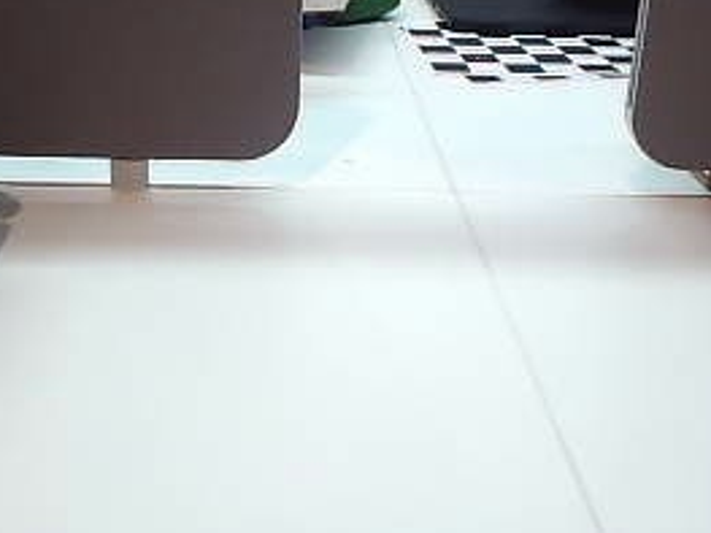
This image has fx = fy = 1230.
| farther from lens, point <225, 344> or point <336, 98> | Point <336, 98>. |
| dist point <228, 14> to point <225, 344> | 0.226 metres. |
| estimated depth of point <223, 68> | 0.709 metres. |
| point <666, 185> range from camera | 0.792 metres. |
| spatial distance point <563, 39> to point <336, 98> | 0.310 metres. |
